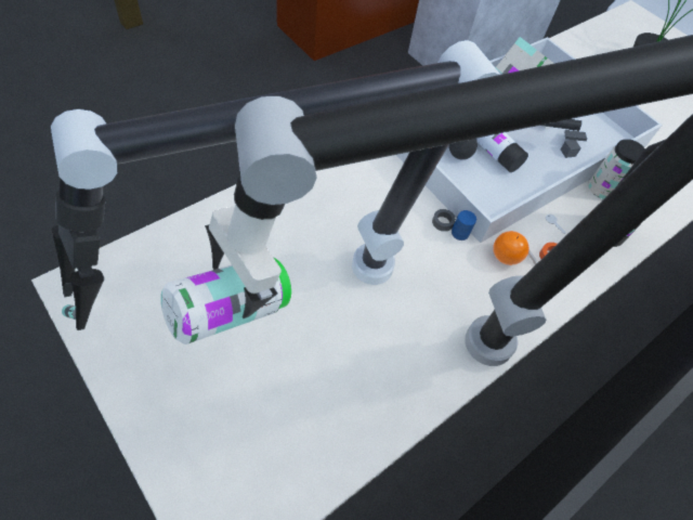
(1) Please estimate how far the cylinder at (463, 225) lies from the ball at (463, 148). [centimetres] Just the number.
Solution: 22.8
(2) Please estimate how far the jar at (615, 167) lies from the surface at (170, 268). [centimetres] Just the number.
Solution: 98.8
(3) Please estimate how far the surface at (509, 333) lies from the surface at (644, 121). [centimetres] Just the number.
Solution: 82.5
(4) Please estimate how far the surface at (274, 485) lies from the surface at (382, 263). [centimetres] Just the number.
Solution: 44.9
